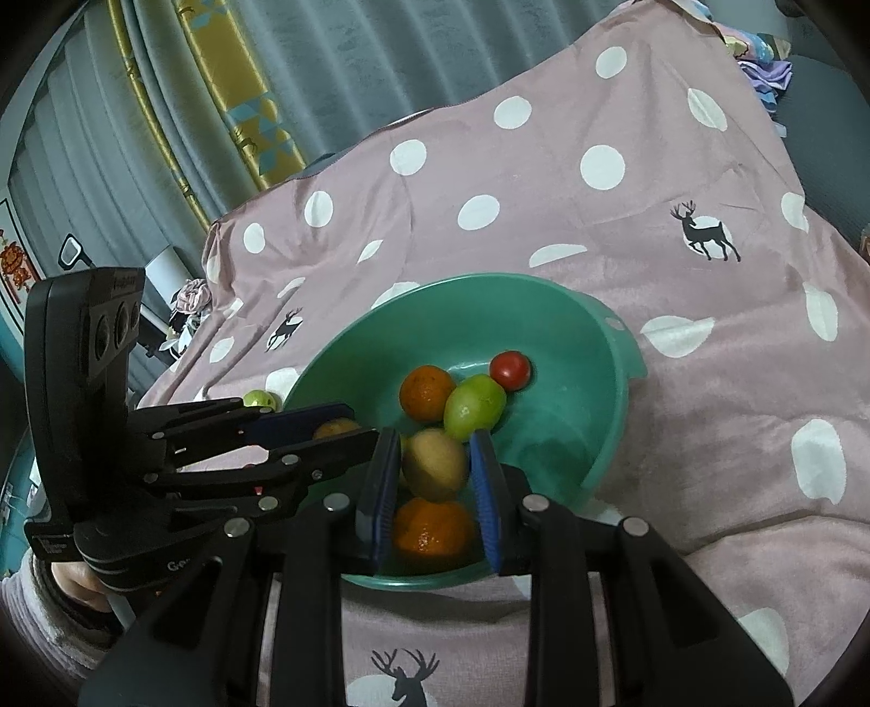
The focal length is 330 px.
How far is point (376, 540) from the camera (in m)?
0.069
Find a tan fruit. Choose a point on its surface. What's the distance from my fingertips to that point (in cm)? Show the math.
Where the fingertips would meet: at (440, 447), depth: about 12.9 cm
Tan fruit: at (435, 463), depth: about 10.8 cm
Forward = object depth - fingertip depth = 10.8 - 12.9 = -2.1 cm
Right of the fingertips: about -0.2 cm
Down from the fingertips: about 0.0 cm
Straight-line distance = sqrt(forward^2 + right^2 + down^2) = sqrt((-2.1)^2 + (-0.2)^2 + 0.0^2) = 2.1 cm
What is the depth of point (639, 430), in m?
0.182
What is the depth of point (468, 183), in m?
0.487
